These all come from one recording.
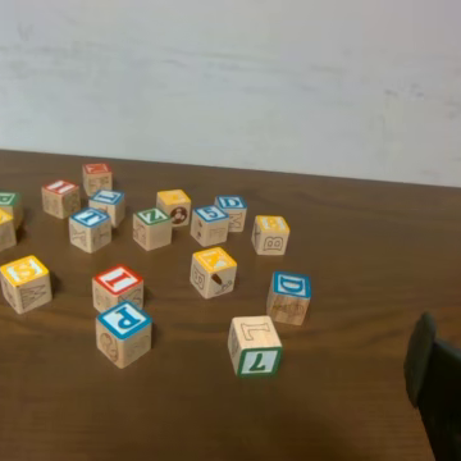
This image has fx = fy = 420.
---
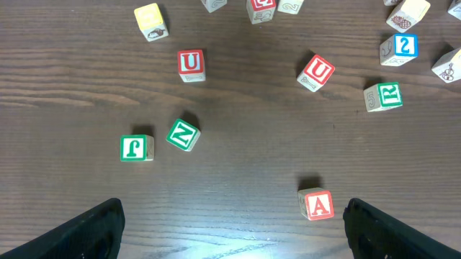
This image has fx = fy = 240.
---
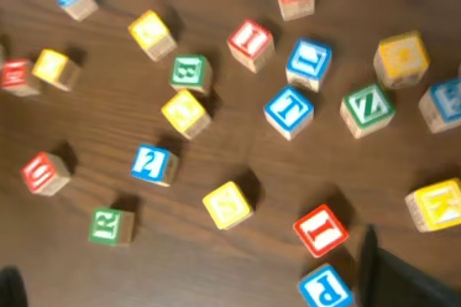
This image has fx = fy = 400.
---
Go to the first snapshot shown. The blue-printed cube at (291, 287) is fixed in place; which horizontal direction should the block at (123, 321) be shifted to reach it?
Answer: right
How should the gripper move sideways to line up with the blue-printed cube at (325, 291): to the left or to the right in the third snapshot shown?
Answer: right
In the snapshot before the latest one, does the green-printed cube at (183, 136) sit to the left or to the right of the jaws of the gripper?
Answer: left
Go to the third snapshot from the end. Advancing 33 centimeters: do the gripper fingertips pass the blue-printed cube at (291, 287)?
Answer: yes
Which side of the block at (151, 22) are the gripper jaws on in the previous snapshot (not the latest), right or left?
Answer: right
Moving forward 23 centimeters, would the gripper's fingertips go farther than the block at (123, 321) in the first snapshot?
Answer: yes
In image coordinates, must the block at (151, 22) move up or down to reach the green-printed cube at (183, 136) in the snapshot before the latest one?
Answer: down
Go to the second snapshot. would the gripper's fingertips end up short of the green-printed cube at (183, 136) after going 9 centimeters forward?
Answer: yes
